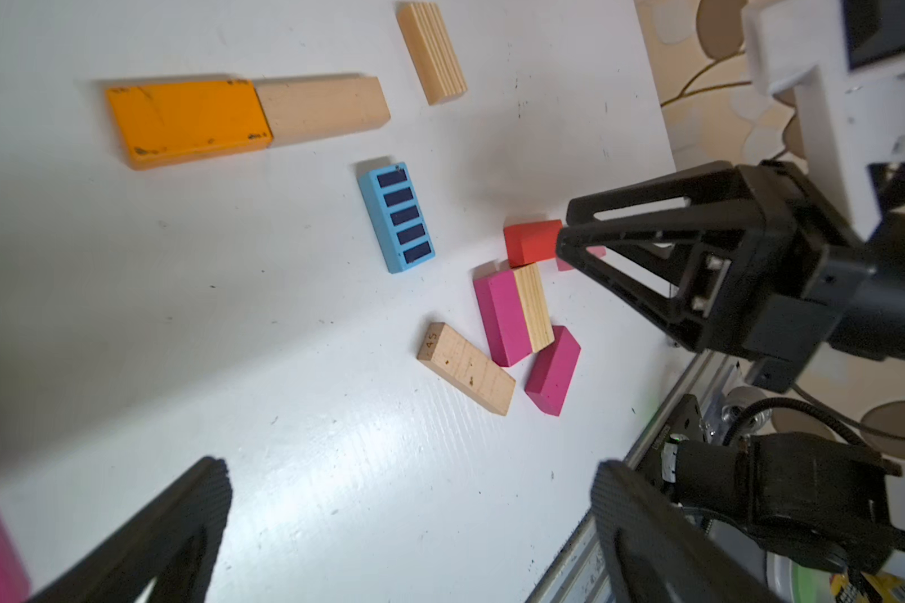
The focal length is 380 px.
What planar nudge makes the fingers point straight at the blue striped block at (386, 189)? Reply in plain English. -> Translate 15 mm left and 26 mm up.
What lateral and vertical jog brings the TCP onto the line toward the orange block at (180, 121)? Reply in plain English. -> About 98 mm left and 67 mm up.
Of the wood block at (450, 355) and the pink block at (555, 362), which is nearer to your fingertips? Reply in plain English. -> The answer is the wood block.
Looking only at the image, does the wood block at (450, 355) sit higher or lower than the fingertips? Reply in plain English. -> The wood block at (450, 355) is higher in the image.
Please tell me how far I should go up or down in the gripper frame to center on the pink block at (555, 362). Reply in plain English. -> The up/down offset of the pink block at (555, 362) from the tool axis, in the gripper's frame, is 104 mm down.
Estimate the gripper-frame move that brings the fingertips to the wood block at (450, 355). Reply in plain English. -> It's 22 mm right, 61 mm down and 117 mm forward.
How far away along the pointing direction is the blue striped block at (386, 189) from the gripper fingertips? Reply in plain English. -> That'd be 150 mm.
